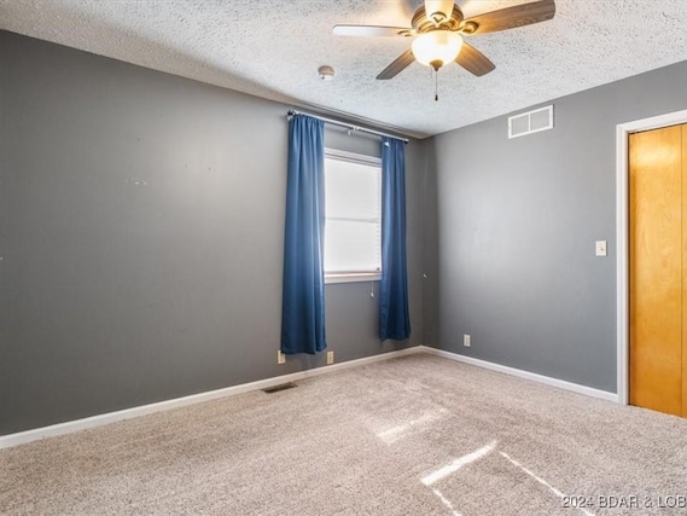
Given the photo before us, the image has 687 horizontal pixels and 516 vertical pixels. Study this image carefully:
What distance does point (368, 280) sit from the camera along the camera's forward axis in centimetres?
433

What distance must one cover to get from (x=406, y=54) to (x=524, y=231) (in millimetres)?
2296

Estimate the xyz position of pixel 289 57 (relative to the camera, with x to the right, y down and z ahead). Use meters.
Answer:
(-0.39, -1.45, 2.84)

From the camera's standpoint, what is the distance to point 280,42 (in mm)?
2645

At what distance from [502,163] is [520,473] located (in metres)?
2.94

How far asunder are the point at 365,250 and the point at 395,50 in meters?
2.16

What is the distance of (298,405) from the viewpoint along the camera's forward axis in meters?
3.11

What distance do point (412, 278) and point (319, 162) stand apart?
1.86 metres

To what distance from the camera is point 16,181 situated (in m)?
2.53

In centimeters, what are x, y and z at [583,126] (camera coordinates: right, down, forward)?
(209, -115, 339)

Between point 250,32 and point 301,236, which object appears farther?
point 301,236

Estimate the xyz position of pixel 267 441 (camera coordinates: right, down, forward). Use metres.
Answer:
(-0.49, 1.18, 2.52)

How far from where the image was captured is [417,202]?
4.84 meters

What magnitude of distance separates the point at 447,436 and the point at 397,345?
2059 millimetres

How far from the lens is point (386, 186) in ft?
14.5

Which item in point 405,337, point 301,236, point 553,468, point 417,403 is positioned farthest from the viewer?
point 405,337

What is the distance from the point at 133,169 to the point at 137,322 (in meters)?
1.14

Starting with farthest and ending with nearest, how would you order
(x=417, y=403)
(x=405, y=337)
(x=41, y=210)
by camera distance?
1. (x=405, y=337)
2. (x=417, y=403)
3. (x=41, y=210)

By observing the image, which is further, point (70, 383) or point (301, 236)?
point (301, 236)

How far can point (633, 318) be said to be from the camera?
3.14 metres

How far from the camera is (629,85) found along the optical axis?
10.2ft

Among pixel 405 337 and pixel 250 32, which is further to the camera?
pixel 405 337

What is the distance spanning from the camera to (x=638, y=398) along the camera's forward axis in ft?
10.2
